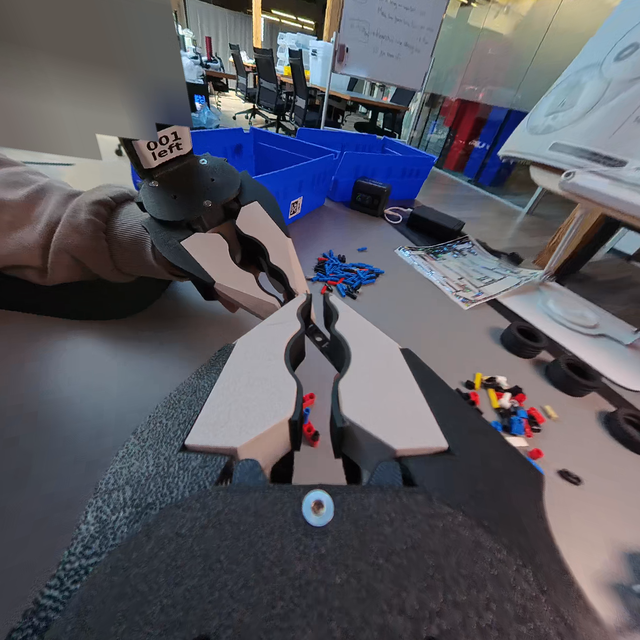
How far off is the spot at (x=619, y=238) from whoever took this picture? -> 2689 mm
Could you work out the distance between the spot at (x=9, y=516) and the spot at (x=552, y=358)? -> 495 mm
What distance is the spot at (x=564, y=135) from the camera at? -> 347 mm
